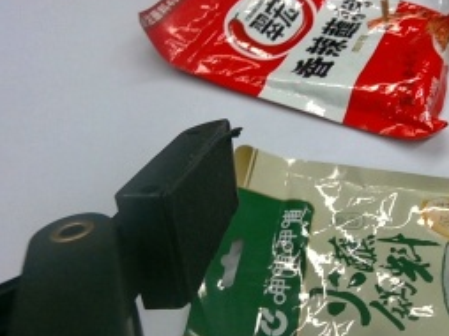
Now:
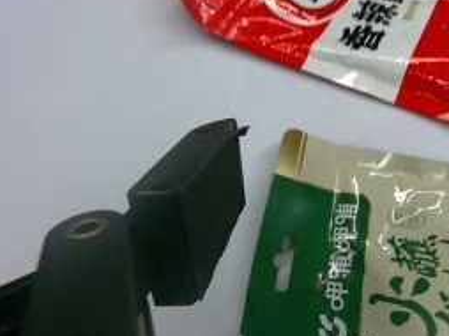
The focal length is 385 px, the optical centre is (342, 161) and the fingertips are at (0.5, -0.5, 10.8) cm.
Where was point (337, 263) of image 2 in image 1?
[281, 262]
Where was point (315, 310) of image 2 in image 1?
[258, 304]
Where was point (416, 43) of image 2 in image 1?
[361, 70]
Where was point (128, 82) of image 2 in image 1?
[101, 112]
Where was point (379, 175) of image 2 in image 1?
[323, 184]
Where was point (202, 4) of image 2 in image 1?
[171, 45]
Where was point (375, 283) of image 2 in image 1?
[315, 279]
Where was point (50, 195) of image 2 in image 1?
[22, 212]
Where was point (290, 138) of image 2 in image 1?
[241, 154]
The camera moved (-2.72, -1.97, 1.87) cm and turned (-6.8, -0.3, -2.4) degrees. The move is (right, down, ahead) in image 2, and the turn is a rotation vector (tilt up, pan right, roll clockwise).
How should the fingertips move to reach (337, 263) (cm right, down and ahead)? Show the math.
Same point in image 1: (281, 262)
Lens distortion: small
Corrected for the turn = (281, 262) rotated by (6.8, 0.3, 2.4) degrees = (281, 212)
Parallax in x = 281 - 337 = -56 px
Pixels from centre = 281 - 342 = -61 px
Depth = (focal length * move right - pixels from centre * move ahead) / parallax = (385 * (-2.72) - (-61) * 1.87) / (-56) = (-1047.2 - (-114.07)) / (-56) = -933.13 / (-56) = 16.7 cm
Right of the camera = (x - centre x) * depth / focal length = (337 - 342) * 16.7 / 385 = -0.2 cm
Down from the camera = (y - centre y) * depth / focal length = (263 - 161) * 16.7 / 385 = 4.4 cm
Offset = (right, down, depth) - fingertips = (-0.2, 4.4, 16.7) - (0.5, -0.5, 10.8) = (-0.7, 4.9, 5.9) cm
Would closing now pinch that exact spot? no
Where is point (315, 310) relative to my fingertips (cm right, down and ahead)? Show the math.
Same point in image 1: (258, 304)
Lens distortion: small
Corrected for the turn = (258, 304) rotated by (6.8, 0.3, 2.4) degrees = (258, 250)
Parallax in y = 250 - 310 = -60 px
Pixels from centre = 250 - 161 = 89 px
Depth = (focal length * move down - pixels from centre * move ahead) / parallax = (385 * (-1.97) - 89 * 1.87) / (-60) = (-758.45 - 166.43) / (-60) = -924.88 / (-60) = 15.4 cm
Right of the camera = (x - centre x) * depth / focal length = (315 - 342) * 15.4 / 385 = -1.1 cm
Down from the camera = (y - centre y) * depth / focal length = (310 - 161) * 15.4 / 385 = 6.0 cm
Offset = (right, down, depth) - fingertips = (-1.1, 6.0, 15.4) - (0.5, -0.5, 10.8) = (-1.6, 6.5, 4.6) cm
Would closing now pinch that exact spot? no
